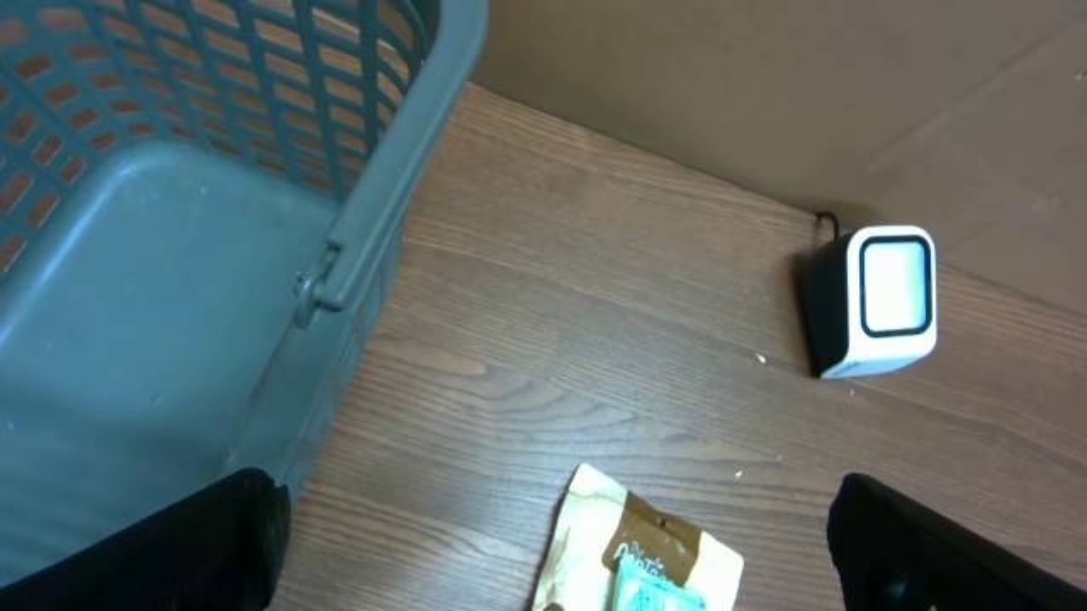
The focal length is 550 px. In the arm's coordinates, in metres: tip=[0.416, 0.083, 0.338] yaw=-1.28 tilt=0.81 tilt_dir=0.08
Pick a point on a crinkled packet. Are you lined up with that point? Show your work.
Crinkled packet: at (608, 526)
Where the gripper would land if it went straight down: (445, 496)
Offset right in the picture ~ 0.122 m
Offset up in the picture ~ -0.021 m
Picture right, in the arm's axes = (cos(yaw), sin(yaw)) = (cos(-1.28), sin(-1.28)) = (0.287, -0.958)
Picture up, in the arm's axes = (-sin(yaw), cos(yaw)) = (0.958, 0.287)
Move = offset right * picture right + offset up * picture up = 0.122 * (0.287, -0.958) + (-0.021) * (0.958, 0.287) = (0.015, -0.123) m
New position = tip + move = (0.416, 0.083) + (0.015, -0.123) = (0.431, -0.040) m
Length of the move = sqrt(0.015**2 + (-0.123)**2) = 0.124 m
Lined up (within 0.02 m)? 0.124 >= 0.02, so no
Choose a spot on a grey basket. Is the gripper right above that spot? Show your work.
Grey basket: at (221, 126)
Where the gripper would land if it went straight down: (445, 496)
Offset right in the picture ~ -0.178 m
Offset up in the picture ~ 0.245 m
Picture right, in the arm's axes = (cos(yaw), sin(yaw)) = (cos(-1.28), sin(-1.28)) = (0.287, -0.958)
Picture up, in the arm's axes = (-sin(yaw), cos(yaw)) = (0.958, 0.287)
Move = offset right * picture right + offset up * picture up = -0.178 * (0.287, -0.958) + 0.245 * (0.958, 0.287) = (0.184, 0.241) m
New position = tip + move = (0.416, 0.083) + (0.184, 0.241) = (0.600, 0.324) m
Length of the move = sqrt(0.184**2 + 0.241**2) = 0.303 m
Lined up (within 0.02 m)? 0.303 >= 0.02, so no
